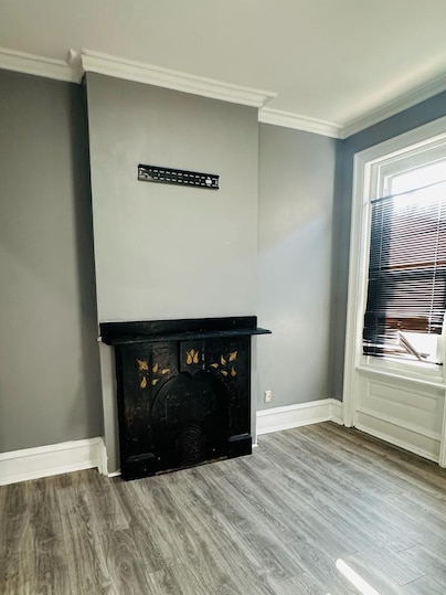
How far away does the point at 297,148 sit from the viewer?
139 inches

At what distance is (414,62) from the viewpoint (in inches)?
109

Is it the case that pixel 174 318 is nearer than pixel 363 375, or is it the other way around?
pixel 174 318

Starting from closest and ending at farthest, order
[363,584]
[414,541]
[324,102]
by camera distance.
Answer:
[363,584] < [414,541] < [324,102]

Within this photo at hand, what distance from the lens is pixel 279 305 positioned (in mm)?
3429

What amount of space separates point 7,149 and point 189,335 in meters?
1.71

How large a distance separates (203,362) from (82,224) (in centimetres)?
135

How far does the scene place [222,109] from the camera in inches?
116

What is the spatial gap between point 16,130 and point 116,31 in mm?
872

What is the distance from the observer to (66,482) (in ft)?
7.58

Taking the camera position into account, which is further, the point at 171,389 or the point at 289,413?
the point at 289,413

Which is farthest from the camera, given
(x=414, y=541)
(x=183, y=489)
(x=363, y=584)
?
(x=183, y=489)

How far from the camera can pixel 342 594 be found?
1471 millimetres

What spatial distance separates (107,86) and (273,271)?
6.17ft

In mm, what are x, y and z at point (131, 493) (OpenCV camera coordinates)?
(-627, 1357, 2216)

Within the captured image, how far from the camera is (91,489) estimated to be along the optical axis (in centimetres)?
224

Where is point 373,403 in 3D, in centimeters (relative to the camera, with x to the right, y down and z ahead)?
(140, 103, 335)

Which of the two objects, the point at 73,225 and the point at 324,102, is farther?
the point at 324,102

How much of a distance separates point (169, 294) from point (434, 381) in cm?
221

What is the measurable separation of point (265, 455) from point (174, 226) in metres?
1.98

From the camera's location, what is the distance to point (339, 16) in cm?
226

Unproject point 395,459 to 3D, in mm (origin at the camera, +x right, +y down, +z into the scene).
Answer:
(1387, 1343, 2835)

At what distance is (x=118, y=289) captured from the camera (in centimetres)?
250
